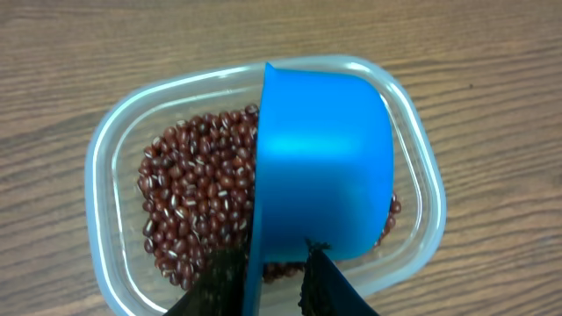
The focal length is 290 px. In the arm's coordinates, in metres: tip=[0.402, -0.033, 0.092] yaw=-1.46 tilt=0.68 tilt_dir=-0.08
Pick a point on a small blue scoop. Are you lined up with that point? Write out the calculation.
Small blue scoop: at (325, 168)
Where the gripper would land, going straight down: (274, 258)
Gap right in the picture ~ 0.014 m
Gap up in the picture ~ 0.030 m
Picture right, in the arm's axes = (cos(yaw), sin(yaw)) = (cos(-1.46), sin(-1.46)) = (0.111, -0.994)
Picture up, in the arm's axes = (-sin(yaw), cos(yaw)) = (0.994, 0.111)
Move = gap right * picture right + gap up * picture up = 0.014 * (0.111, -0.994) + 0.030 * (0.994, 0.111) = (0.031, -0.011) m
Goal = tip + move = (0.402, -0.033) + (0.031, -0.011) = (0.433, -0.044) m
Distance to move = sqrt(0.031**2 + (-0.011)**2) = 0.033 m
Lined up (within 0.02 m)? 0.033 >= 0.02, so no
